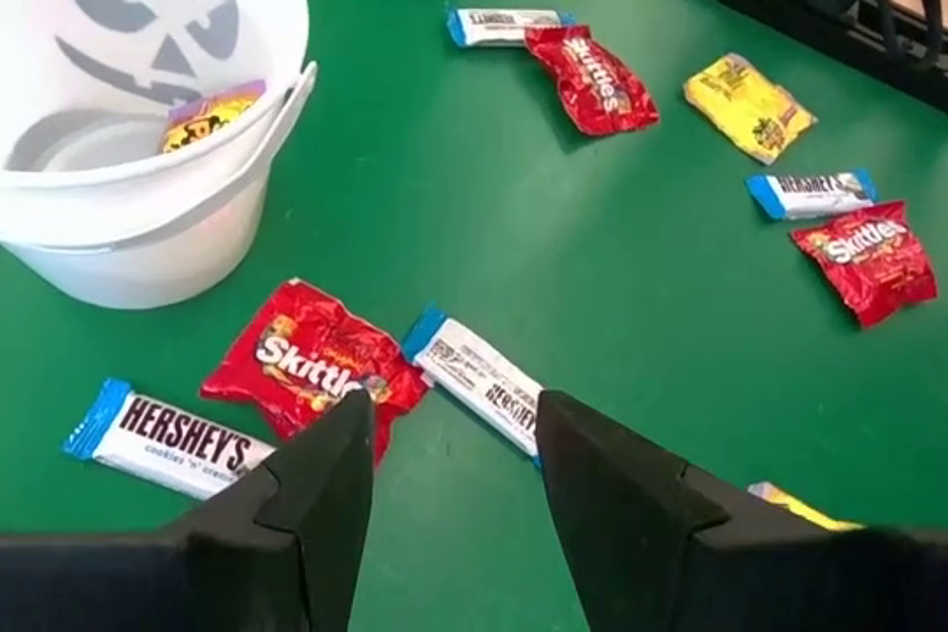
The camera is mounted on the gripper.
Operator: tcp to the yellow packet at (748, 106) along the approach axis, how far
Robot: 31.6 centimeters
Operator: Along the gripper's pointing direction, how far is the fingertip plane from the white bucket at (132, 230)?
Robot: 7.4 centimeters
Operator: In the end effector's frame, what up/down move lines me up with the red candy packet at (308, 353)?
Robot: 4.5 centimeters down
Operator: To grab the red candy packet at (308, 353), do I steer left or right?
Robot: Left
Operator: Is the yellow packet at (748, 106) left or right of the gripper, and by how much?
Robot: 21.9 centimeters to the right
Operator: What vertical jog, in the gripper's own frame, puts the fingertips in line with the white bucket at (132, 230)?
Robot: 2.2 centimeters up
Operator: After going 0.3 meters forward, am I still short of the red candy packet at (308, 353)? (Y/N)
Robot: N
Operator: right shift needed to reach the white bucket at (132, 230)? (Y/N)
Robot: N
